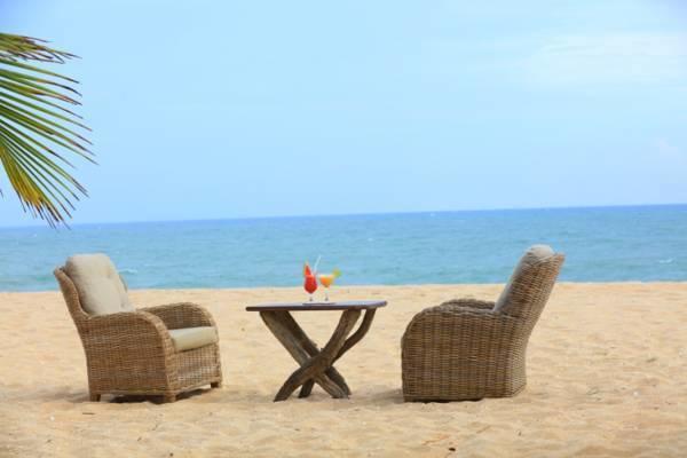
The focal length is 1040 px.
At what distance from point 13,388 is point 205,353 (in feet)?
4.76

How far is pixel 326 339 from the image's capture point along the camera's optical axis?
29.9ft

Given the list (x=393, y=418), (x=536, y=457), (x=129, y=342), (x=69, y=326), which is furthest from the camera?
(x=69, y=326)

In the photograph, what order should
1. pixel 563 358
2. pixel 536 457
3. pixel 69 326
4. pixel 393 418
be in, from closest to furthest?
pixel 536 457
pixel 393 418
pixel 563 358
pixel 69 326

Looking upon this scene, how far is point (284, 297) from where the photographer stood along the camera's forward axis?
12742 millimetres

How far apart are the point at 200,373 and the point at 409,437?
2.14 m

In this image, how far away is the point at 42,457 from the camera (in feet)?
15.0

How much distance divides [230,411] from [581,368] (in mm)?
2502

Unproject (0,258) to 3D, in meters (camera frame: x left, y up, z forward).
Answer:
(13.45, -1.15, 40.81)

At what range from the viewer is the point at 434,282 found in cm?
2839

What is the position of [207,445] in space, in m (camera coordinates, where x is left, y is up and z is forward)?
(0.62, -0.99, 4.75)

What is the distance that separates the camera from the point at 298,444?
4.70 meters

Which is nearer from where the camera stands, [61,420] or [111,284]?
[61,420]

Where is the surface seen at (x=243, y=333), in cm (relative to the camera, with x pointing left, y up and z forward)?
(91, -95, 947)

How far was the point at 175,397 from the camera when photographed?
6.26m

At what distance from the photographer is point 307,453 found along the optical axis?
14.8ft

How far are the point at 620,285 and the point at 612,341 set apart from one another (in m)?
4.66

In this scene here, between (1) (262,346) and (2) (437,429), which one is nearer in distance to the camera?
(2) (437,429)

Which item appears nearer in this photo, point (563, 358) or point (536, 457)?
point (536, 457)

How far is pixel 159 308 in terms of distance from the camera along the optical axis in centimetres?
666

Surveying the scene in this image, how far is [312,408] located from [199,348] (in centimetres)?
103

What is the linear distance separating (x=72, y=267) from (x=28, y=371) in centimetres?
176

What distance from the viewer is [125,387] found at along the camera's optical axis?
624 centimetres
